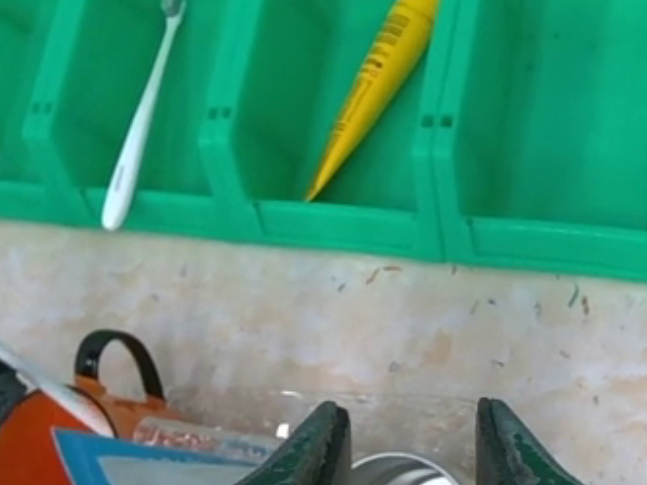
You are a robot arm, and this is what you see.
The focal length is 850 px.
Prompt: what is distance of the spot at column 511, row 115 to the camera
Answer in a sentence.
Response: Its depth is about 46.8 cm.

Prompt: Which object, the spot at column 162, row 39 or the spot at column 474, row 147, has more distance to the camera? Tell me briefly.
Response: Probably the spot at column 162, row 39.

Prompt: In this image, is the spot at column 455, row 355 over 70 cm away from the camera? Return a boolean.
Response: false

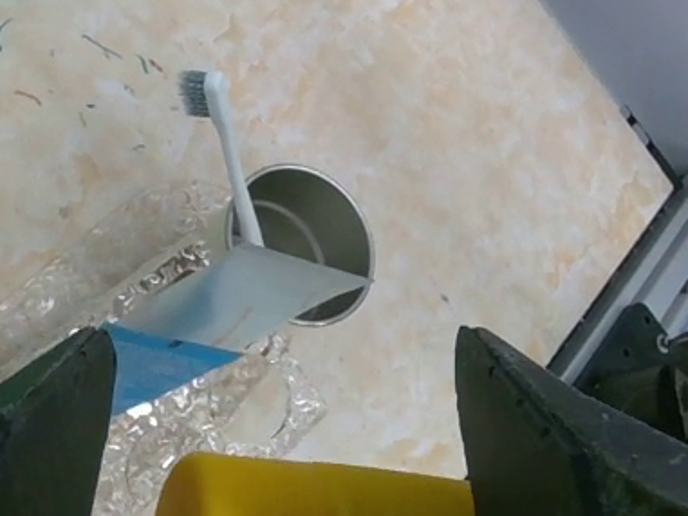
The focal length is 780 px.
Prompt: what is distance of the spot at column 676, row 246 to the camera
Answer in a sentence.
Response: Its depth is about 66.4 cm.

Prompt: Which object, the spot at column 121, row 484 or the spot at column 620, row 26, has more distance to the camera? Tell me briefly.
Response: Probably the spot at column 620, row 26.

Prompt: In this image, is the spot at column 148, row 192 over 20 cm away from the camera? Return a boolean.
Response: true

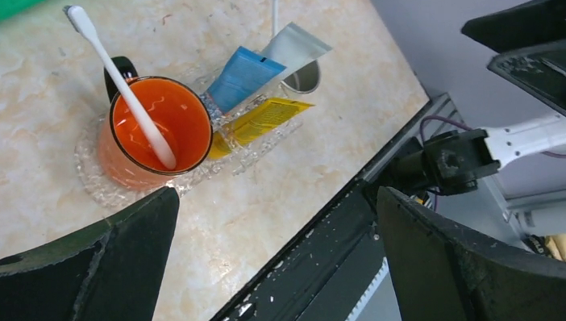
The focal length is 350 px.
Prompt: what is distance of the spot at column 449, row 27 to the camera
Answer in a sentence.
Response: Its depth is about 73.4 cm.

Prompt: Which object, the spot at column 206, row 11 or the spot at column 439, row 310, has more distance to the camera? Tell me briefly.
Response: Probably the spot at column 206, row 11.

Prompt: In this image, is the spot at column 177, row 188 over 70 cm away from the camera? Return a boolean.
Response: false

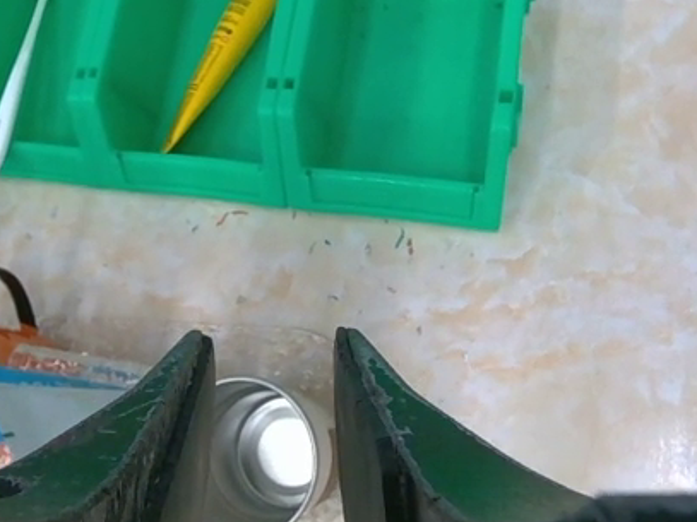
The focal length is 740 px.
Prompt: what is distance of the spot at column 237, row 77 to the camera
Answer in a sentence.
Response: Its depth is about 48.0 cm.

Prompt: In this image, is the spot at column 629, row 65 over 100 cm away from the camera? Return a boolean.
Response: false

